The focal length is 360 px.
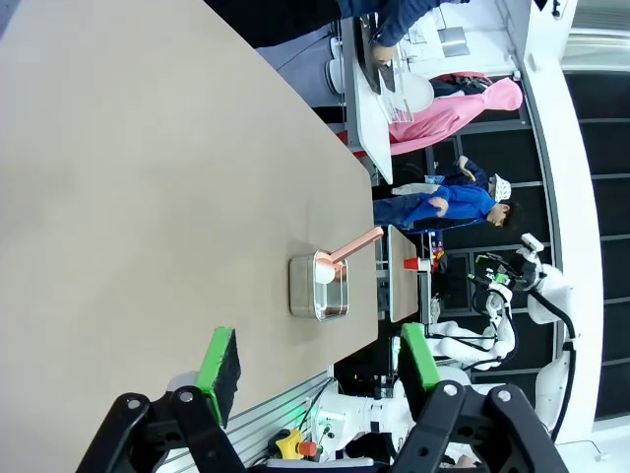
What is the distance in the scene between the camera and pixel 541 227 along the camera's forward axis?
4167 millimetres

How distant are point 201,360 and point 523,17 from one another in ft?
17.242

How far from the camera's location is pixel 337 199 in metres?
0.910

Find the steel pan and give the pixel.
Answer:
[319, 287]

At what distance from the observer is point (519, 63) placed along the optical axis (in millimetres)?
4291

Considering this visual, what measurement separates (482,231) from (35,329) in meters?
4.997

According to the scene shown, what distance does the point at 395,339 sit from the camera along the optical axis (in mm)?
2032

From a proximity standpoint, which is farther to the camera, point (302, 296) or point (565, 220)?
point (565, 220)

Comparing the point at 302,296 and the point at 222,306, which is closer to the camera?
the point at 222,306

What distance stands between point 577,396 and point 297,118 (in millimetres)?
4786

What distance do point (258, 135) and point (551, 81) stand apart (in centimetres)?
524.1

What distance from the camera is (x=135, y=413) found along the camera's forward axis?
9.2cm

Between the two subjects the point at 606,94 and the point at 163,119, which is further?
the point at 606,94

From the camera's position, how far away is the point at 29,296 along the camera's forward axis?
0.217 metres

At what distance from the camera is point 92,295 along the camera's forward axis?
277 mm

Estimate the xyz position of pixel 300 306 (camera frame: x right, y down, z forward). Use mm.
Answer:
(-24, 112, 611)

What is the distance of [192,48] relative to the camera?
41.9 centimetres

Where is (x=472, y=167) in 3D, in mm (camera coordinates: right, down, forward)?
(1424, -674, 2955)
